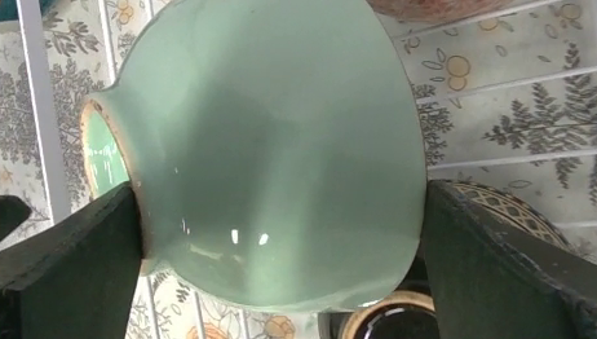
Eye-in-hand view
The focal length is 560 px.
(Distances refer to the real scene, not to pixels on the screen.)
The distance separating point 3,329 and point 446,236 is roughly 3.5 inches.
Comparing point 3,329 with point 125,189, the nearer to the camera is point 3,329.
Between point 536,93 and point 129,181, the one closer to the camera is point 129,181.
Measured from the camera, point 446,236 is 5.0 inches away.
Taking depth into account, point 279,53 and point 125,189 are 1.9 inches apart.
Point 279,53 appears at a camera distance of 5.1 inches.
Seen from the camera, point 385,158 lies at a depth of 5.2 inches.
